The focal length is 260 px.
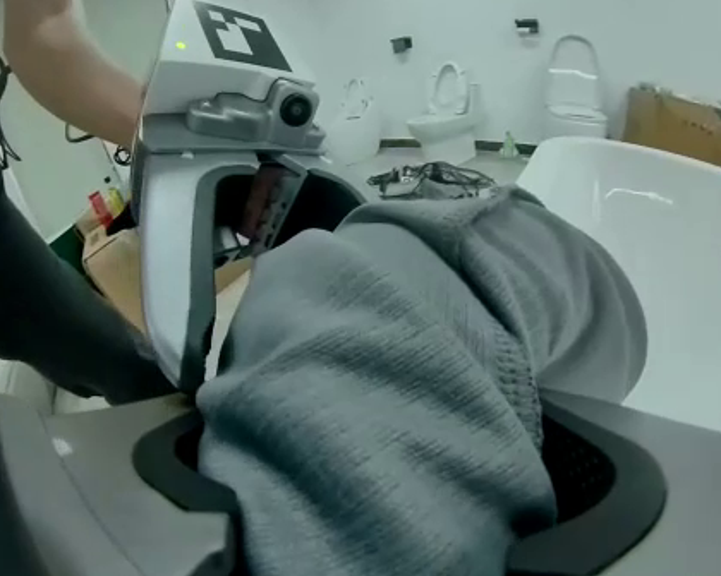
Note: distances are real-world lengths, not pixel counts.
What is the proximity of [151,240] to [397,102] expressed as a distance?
2.796 m

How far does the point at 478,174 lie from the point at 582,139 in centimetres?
130.1

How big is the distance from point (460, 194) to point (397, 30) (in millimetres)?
1898

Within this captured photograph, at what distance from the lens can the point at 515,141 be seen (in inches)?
69.20

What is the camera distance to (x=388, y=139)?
250.5cm

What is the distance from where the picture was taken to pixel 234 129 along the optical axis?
4.63 inches

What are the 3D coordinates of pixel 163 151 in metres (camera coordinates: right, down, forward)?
(-0.099, -0.064, 0.103)

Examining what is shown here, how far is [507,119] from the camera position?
1.684 metres

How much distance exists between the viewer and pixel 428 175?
1417 mm

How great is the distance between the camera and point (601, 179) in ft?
0.824

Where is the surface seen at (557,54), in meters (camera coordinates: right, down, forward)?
(1.280, -1.551, 1.029)

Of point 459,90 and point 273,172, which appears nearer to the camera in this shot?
point 273,172

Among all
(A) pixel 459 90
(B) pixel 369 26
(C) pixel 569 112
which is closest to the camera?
(C) pixel 569 112

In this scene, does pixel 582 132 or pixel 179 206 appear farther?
pixel 582 132

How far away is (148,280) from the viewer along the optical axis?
92 millimetres

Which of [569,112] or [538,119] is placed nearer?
[569,112]

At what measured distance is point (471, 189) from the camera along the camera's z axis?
4.205 ft

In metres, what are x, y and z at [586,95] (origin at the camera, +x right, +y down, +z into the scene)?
(1.474, -1.262, 1.062)

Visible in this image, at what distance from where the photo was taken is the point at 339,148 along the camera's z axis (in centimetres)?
223.8

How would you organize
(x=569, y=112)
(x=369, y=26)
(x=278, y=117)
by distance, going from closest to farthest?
1. (x=278, y=117)
2. (x=569, y=112)
3. (x=369, y=26)

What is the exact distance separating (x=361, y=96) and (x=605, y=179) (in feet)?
8.135

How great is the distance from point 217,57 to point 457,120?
1960mm

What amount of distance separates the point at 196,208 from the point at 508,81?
7.977ft
